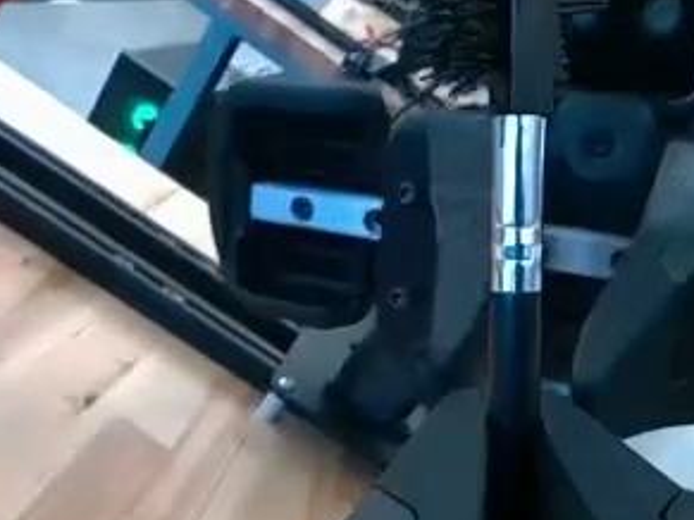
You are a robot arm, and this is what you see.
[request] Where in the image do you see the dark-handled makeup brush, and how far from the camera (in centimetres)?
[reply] (511,220), 8.9 cm
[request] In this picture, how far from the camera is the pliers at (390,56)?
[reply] Not found.
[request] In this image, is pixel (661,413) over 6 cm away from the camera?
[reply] Yes.
